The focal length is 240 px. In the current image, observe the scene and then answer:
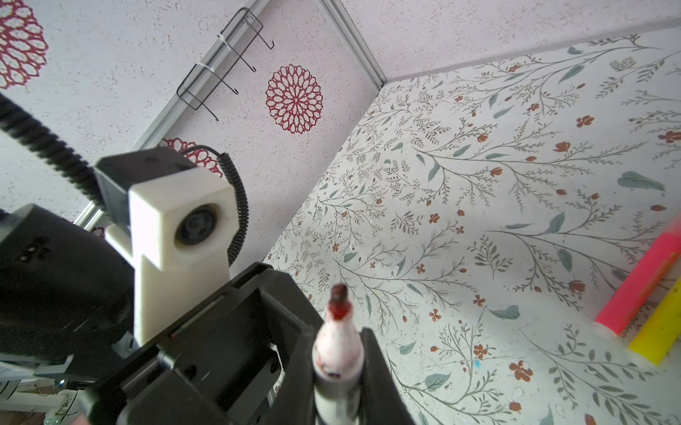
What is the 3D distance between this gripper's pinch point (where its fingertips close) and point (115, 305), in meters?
0.15

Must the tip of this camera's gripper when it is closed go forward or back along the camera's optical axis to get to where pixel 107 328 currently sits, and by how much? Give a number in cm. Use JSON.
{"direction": "forward", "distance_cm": 5.4}

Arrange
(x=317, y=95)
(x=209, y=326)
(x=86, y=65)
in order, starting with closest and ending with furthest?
1. (x=209, y=326)
2. (x=86, y=65)
3. (x=317, y=95)

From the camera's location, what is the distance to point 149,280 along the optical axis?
10.1 centimetres

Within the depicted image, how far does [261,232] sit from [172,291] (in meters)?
0.64

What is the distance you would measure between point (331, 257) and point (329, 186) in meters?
0.21

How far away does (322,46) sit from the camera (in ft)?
2.23

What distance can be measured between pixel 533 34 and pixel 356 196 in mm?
423

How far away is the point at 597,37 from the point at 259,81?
0.65 m

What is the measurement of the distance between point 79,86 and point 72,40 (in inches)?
2.96

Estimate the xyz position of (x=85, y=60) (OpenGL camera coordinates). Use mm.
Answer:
(-492, 266, -462)

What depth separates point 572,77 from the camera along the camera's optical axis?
1.115 ft

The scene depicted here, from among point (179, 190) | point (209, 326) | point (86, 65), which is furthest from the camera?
point (86, 65)

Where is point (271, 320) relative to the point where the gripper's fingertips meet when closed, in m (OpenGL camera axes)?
(-0.039, -0.014, -0.049)

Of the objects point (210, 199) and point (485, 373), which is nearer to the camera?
point (210, 199)

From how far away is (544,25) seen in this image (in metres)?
0.41

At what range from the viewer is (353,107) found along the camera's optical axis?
0.78m

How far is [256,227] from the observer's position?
28.30 inches

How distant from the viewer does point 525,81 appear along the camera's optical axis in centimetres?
38.9

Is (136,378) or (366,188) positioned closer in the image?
(136,378)

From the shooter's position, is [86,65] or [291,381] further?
[86,65]

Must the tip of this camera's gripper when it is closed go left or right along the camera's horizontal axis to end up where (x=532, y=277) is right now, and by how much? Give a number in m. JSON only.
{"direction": "right", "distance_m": 0.211}

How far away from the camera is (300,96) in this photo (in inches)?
26.98

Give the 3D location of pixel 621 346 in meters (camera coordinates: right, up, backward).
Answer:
(0.233, -0.108, -0.195)

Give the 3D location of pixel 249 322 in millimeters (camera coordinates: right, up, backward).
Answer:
(-52, -63, -138)

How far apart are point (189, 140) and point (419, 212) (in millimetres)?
553

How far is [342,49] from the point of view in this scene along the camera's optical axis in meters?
0.71
